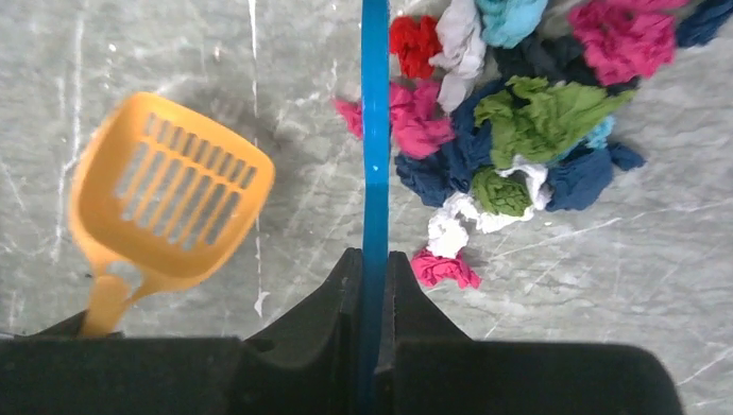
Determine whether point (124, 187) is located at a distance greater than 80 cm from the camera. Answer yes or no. no
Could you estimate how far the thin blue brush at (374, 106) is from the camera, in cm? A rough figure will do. Depth: 14 cm.
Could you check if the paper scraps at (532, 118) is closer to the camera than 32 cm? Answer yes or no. yes
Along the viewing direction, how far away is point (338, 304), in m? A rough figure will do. I'd estimate 0.10 m.
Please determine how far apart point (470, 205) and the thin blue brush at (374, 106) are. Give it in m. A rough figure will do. Somewhere around 0.19 m.
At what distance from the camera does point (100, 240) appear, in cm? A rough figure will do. Its depth is about 30 cm.
